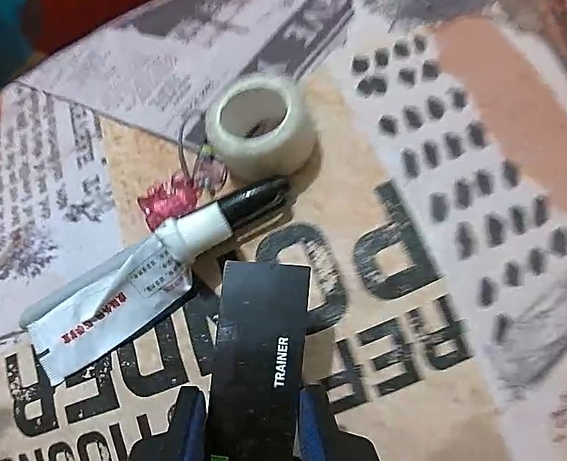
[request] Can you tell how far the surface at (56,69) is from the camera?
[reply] Roughly 24.7 cm.
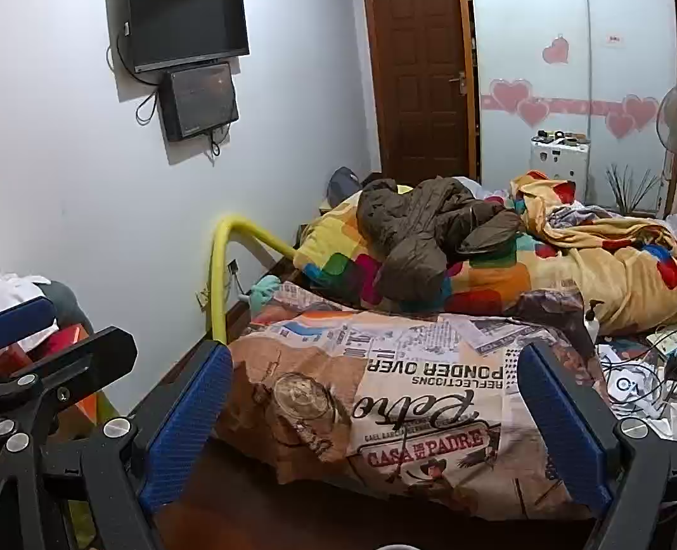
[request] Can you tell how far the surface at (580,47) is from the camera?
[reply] Roughly 182.1 cm.
